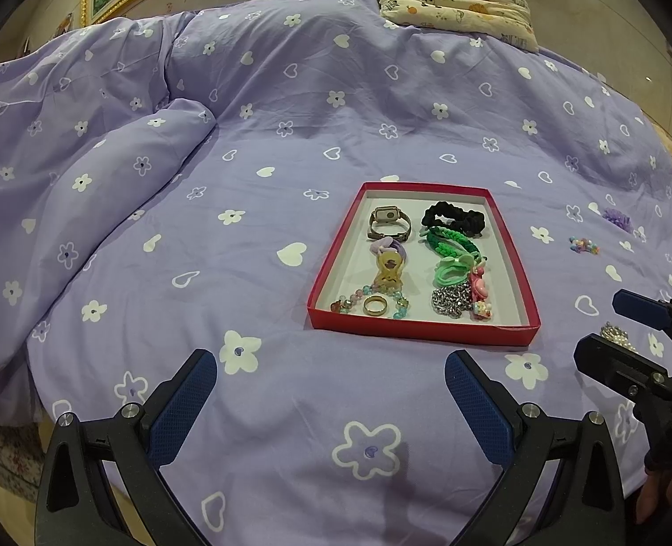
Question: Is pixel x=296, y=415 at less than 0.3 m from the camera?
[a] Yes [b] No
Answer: [a]

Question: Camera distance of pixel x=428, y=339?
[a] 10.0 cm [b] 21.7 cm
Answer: [b]

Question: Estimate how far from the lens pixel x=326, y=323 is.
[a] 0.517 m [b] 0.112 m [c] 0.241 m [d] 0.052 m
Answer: [c]

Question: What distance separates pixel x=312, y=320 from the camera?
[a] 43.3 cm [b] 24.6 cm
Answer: [b]

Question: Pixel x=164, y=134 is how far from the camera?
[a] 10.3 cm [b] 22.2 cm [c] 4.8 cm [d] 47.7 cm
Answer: [d]

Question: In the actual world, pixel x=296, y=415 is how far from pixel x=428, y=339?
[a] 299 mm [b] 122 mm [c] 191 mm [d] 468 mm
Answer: [b]

